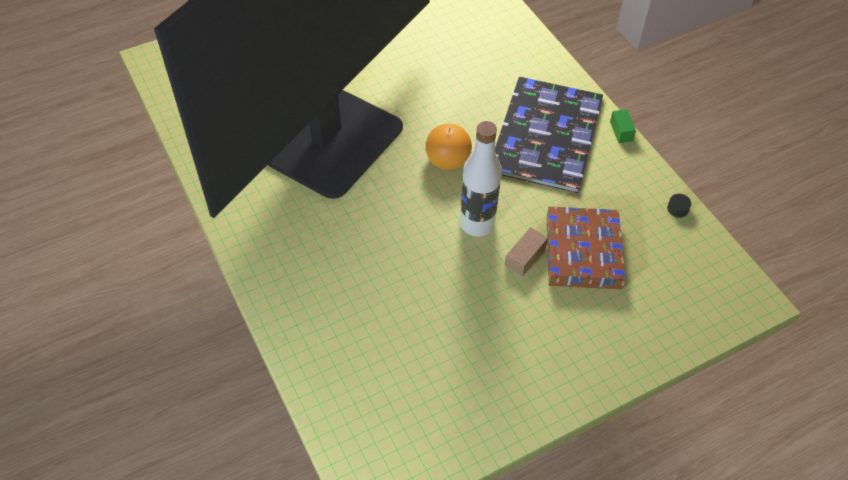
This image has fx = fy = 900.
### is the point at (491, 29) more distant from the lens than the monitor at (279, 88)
yes

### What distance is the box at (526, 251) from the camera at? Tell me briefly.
From the viewpoint of this photo, the box at (526, 251) is 1.45 meters away.

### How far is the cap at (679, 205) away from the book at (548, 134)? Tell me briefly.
The straight-line distance between the cap at (679, 205) and the book at (548, 134) is 0.27 meters.

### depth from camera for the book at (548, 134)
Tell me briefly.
The range from the camera to the book at (548, 134) is 1.62 meters.

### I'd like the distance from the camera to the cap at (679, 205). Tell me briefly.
The cap at (679, 205) appears at a camera distance of 1.52 meters.

